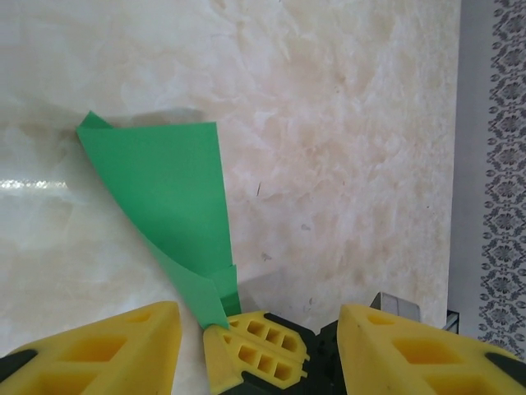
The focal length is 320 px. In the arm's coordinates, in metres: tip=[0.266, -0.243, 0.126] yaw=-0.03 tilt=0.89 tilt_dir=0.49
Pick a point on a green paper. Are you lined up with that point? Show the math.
Green paper: pixel (161, 173)
Going straight down, the gripper lands at: (105, 255)
Gap right in the image: about 0.030 m
Gap up in the image: about 0.044 m
Image right, in the arm's axes = (cos(yaw), sin(yaw)) = (cos(-0.03), sin(-0.03)) = (1.000, -0.030)
Image up, in the arm's axes = (-sin(yaw), cos(yaw)) = (0.030, 1.000)
Move = gap right * image right + gap up * image up = 0.030 * (1.000, -0.030) + 0.044 * (0.030, 1.000) = (0.031, 0.043) m
Goal = tip + move = (0.266, -0.243) + (0.031, 0.043) = (0.297, -0.200) m
Length of the move = sqrt(0.031^2 + 0.043^2) = 0.053 m
Lined up (within 0.02 m)? 0.053 >= 0.02, so no
